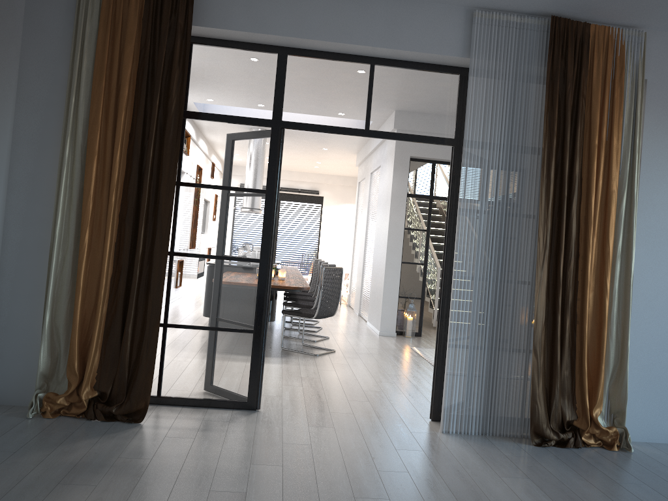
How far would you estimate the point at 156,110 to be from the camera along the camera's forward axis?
152 inches

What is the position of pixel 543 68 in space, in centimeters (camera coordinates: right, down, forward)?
(153, -122, 421)

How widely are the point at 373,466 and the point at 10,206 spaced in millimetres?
2918

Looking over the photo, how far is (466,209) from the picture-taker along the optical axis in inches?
164

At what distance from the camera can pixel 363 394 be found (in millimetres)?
4980

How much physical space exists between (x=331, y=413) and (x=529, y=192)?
7.20 ft

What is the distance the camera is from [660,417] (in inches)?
170

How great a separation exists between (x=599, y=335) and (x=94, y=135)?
3776 millimetres

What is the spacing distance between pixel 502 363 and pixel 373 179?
6848 millimetres

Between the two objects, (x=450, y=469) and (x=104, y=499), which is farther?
(x=450, y=469)

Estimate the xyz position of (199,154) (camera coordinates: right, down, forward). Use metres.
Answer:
(-0.99, -0.59, 4.24)

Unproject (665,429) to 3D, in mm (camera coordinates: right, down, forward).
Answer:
(2471, 1449, 4316)

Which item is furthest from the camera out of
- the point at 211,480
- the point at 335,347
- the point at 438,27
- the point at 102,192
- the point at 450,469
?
the point at 335,347

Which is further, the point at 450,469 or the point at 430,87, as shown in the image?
the point at 430,87

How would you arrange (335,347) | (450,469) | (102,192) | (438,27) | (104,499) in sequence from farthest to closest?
(335,347) → (438,27) → (102,192) → (450,469) → (104,499)

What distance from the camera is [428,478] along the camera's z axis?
324cm

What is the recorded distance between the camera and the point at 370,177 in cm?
1094

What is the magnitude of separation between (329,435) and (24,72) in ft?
10.5

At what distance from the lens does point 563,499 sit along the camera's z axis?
3114mm

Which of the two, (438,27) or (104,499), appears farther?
(438,27)

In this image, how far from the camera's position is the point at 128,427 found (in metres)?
3.66

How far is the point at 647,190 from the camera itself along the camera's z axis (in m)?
4.33

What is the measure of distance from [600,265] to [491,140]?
120cm
